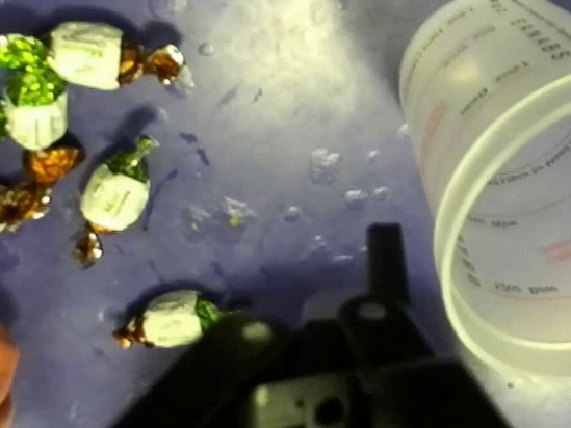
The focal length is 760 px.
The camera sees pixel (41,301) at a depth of 30.5 centimeters.
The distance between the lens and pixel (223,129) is 27.1 centimeters.
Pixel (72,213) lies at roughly 28.5 centimeters from the camera.
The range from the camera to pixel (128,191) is 26.9 centimeters.
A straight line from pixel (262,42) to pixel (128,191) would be 6.9 centimeters long.
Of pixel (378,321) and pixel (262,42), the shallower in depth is pixel (378,321).
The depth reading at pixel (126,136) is 27.0 centimeters.
